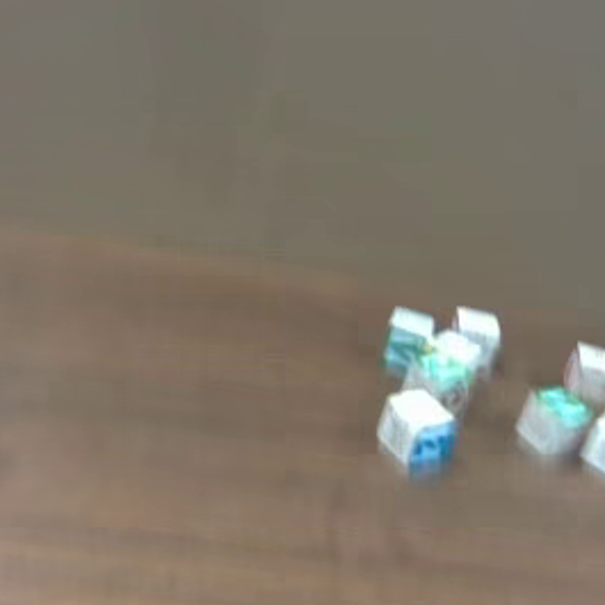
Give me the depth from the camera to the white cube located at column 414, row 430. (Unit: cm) Approximately 41.4 cm.
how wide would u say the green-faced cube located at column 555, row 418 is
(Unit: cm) Approximately 3.8 cm.
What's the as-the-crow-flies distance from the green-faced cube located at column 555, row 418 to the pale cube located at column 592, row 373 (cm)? Approximately 8.7 cm.
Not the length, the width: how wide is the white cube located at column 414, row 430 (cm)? Approximately 5.1 cm.
